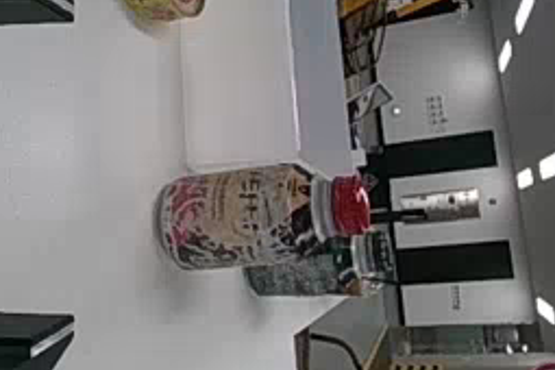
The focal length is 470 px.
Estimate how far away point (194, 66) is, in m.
0.387
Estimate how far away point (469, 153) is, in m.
6.368
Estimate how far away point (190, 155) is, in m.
0.376
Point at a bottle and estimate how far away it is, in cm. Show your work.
Location: (247, 216)
Edges: (161, 230), (366, 202)
Size in the image = sqrt((366 - 161)**2 + (230 - 202)**2) = 207 px
Real size ~ 14.1 cm
Depth = focal length * real size / size in the image = 470 * 14.1 / 207 = 32.0 cm
